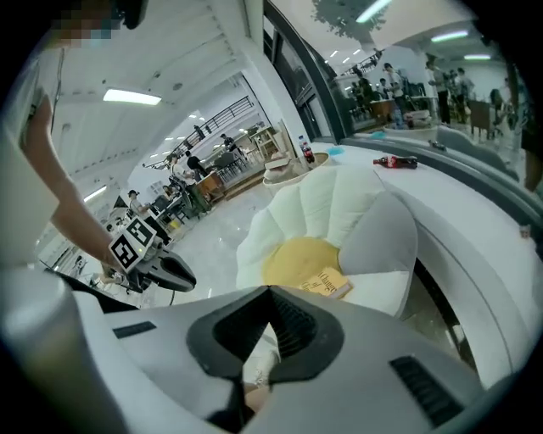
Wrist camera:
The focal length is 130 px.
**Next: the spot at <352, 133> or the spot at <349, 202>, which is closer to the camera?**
the spot at <349, 202>

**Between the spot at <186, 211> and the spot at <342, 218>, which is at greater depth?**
the spot at <186, 211>

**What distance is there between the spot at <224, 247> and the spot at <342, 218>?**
about 54.4 inches

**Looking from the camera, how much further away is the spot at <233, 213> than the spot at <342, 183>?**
about 66.4 inches

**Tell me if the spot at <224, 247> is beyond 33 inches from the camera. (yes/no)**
yes

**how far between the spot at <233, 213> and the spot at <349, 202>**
about 78.4 inches

